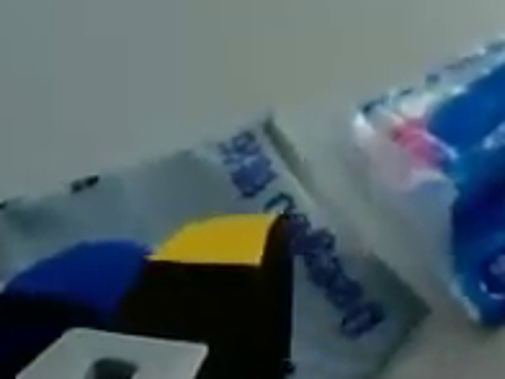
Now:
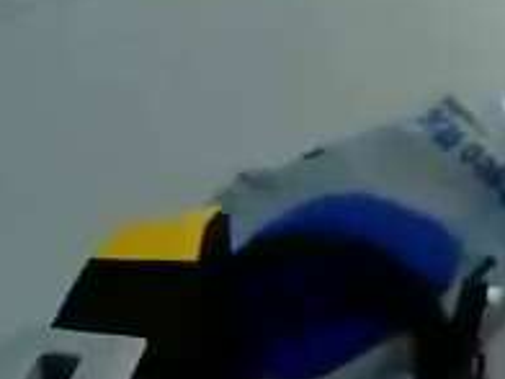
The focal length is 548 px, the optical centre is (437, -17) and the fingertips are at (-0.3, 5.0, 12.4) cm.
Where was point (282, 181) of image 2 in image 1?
[39, 218]
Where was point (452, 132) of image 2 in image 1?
[260, 171]
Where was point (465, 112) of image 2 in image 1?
[283, 142]
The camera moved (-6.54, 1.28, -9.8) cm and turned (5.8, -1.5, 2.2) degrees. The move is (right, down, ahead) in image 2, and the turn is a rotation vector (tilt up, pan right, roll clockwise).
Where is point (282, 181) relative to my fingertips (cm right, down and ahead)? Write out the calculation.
Match in image 1: (39, 218)
Lens distortion: too large to triangulate
Depth by eye ≈ 24.5 cm
Right of the camera ≈ -7.5 cm
Down from the camera ≈ 9.5 cm
From the fingertips = (right, down, depth) - fingertips = (-7.5, 9.5, 24.5) - (-0.3, 5.0, 12.4) = (-7.2, 4.5, 12.1) cm
Between the fingers? no
